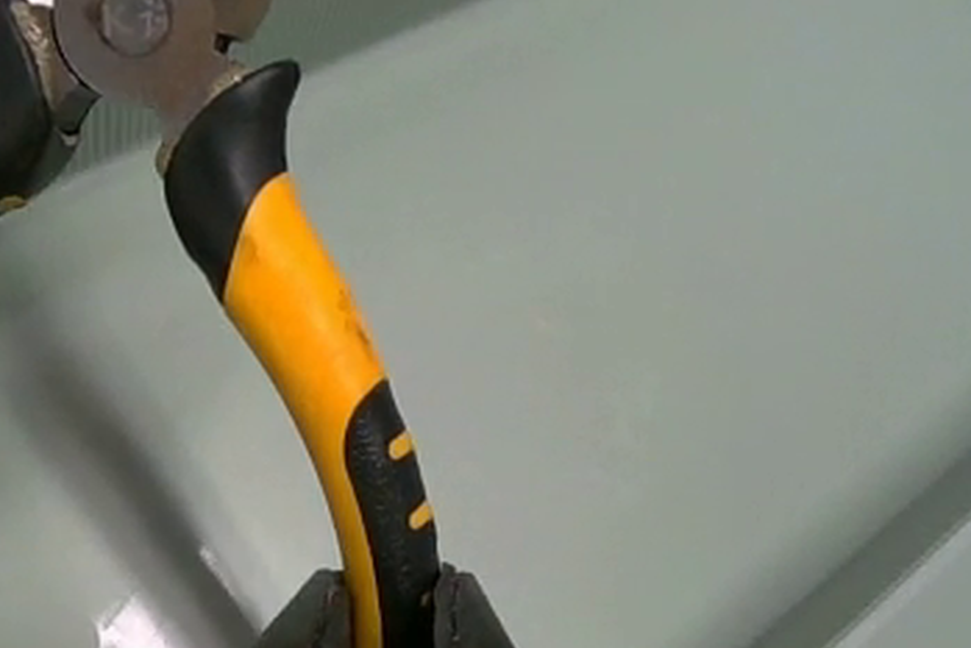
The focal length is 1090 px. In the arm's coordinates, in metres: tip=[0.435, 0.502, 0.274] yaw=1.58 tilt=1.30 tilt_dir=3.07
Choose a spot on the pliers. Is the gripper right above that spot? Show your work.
Pliers: at (146, 18)
Going straight down, the gripper lands at: (394, 599)
Gap right in the picture ~ -0.041 m
Gap up in the picture ~ 0.047 m
Picture right, in the arm's axes = (cos(yaw), sin(yaw)) = (cos(1.58), sin(1.58)) = (-0.009, 1.000)
Picture up, in the arm's axes = (-sin(yaw), cos(yaw)) = (-1.000, -0.009)
Move = gap right * picture right + gap up * picture up = -0.041 * (-0.009, 1.000) + 0.047 * (-1.000, -0.009) = (-0.047, -0.041) m
Goal = tip + move = (0.435, 0.502) + (-0.047, -0.041) = (0.388, 0.461) m
Distance to move = sqrt((-0.047)**2 + (-0.041)**2) = 0.062 m
Lined up (within 0.02 m)? 0.062 >= 0.02, so no
